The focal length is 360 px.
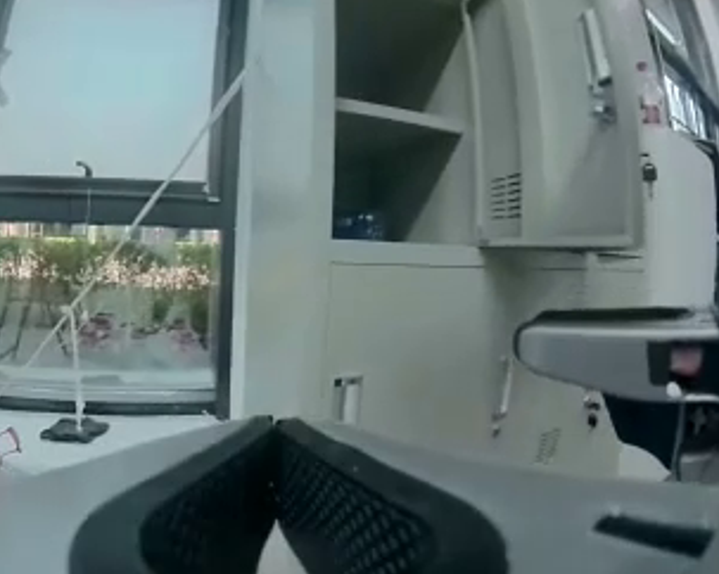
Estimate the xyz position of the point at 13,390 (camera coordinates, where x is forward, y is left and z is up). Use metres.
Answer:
(0.811, 1.085, -0.379)

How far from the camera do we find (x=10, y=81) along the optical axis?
671 mm

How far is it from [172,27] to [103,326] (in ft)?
3.41

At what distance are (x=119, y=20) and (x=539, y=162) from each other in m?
1.28

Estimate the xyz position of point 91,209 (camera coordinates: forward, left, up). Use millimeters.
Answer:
(837, 773, 215)

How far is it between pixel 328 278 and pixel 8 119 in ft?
3.83

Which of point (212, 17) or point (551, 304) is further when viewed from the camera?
point (212, 17)

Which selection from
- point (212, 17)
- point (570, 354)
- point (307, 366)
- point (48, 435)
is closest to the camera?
point (570, 354)

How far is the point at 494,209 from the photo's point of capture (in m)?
0.53

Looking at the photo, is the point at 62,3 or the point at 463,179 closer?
the point at 463,179

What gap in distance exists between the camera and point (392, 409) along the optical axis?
0.50 metres

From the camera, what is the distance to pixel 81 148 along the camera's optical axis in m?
0.82

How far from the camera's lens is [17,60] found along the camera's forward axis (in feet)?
2.19

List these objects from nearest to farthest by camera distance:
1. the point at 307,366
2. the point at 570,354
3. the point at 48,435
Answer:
the point at 570,354, the point at 307,366, the point at 48,435

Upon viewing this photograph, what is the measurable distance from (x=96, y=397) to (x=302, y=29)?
3.819 ft

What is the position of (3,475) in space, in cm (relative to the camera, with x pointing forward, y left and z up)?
(46.6, 68.3, -41.8)

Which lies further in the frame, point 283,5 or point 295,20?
point 283,5

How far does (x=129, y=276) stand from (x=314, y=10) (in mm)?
948

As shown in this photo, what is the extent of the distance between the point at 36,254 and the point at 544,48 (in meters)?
1.32

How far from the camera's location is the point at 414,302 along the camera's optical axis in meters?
0.50

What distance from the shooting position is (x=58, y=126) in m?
0.78

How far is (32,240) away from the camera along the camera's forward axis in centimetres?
80.5

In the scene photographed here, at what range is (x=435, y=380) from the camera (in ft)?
1.74
